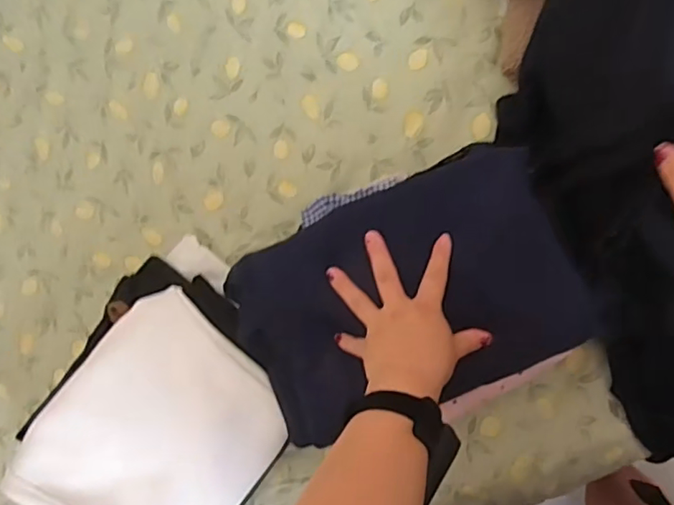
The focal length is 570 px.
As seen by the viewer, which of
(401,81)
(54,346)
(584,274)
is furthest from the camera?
(54,346)

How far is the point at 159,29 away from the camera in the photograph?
2.391 ft

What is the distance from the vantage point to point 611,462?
57.4cm

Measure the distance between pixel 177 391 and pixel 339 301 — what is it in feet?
0.624

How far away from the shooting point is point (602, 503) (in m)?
0.831

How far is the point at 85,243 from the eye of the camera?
747 mm

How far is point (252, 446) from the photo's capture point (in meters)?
0.631

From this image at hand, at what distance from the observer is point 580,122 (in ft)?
1.575

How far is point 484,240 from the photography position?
0.527m

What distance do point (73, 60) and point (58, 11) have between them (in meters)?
0.066

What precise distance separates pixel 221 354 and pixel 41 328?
29.2 centimetres

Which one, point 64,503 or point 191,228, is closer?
point 64,503

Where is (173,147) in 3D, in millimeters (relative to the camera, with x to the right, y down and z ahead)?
(-189, -121, 716)

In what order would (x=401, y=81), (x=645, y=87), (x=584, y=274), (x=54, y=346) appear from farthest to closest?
(x=54, y=346) → (x=401, y=81) → (x=584, y=274) → (x=645, y=87)

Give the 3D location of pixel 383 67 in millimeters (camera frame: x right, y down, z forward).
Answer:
(53, -204, 651)

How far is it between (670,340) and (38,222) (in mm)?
737

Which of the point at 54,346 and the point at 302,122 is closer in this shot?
the point at 302,122

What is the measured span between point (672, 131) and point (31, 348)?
2.467 ft

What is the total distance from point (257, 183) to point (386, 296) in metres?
0.245

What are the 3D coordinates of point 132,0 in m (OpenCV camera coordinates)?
(-0.238, -0.297, 0.739)

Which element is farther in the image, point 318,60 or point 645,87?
point 318,60

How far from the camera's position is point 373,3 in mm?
658

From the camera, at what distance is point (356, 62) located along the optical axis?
659mm
